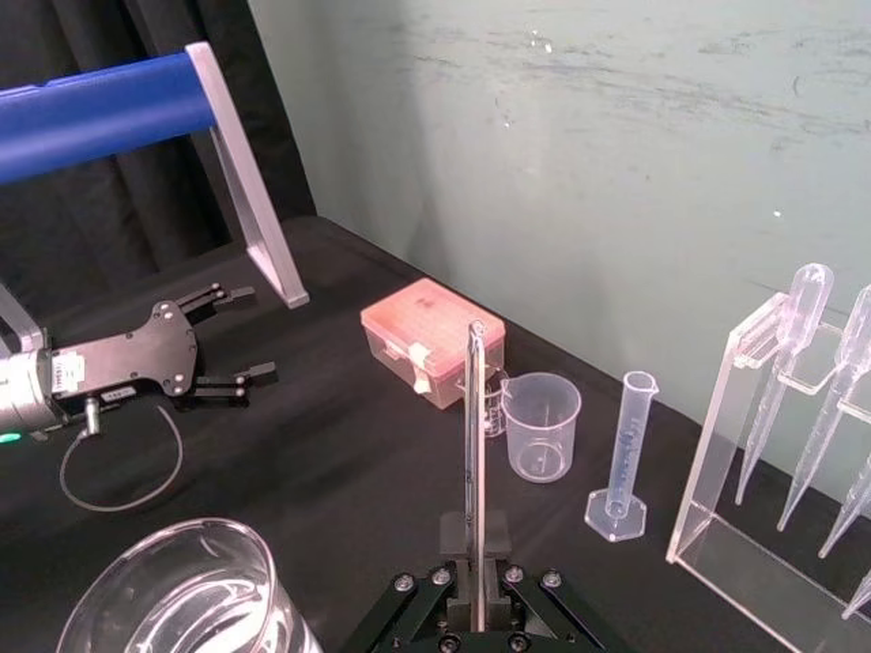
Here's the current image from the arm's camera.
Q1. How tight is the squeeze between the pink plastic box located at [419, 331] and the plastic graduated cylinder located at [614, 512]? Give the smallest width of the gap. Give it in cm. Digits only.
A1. 13.7

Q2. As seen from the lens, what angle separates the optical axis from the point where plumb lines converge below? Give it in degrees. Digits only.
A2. 53

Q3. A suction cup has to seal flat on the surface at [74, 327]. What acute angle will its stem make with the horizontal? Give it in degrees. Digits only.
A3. 90

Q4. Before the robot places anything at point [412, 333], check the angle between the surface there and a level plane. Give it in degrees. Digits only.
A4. 5

